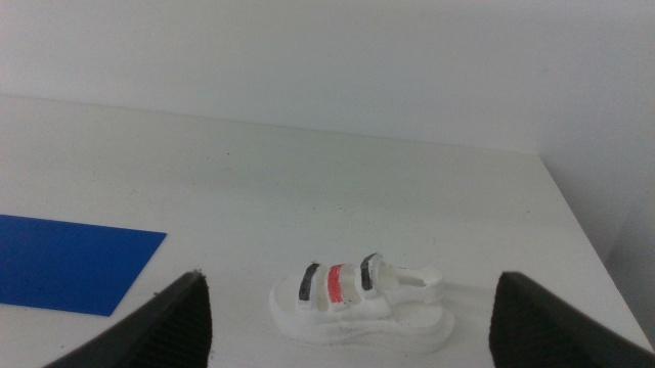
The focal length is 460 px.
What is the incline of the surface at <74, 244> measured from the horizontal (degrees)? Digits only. 0
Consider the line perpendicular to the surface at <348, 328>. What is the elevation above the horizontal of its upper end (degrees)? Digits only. 4
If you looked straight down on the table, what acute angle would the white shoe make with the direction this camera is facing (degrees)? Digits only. 87
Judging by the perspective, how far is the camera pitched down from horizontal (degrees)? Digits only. 28
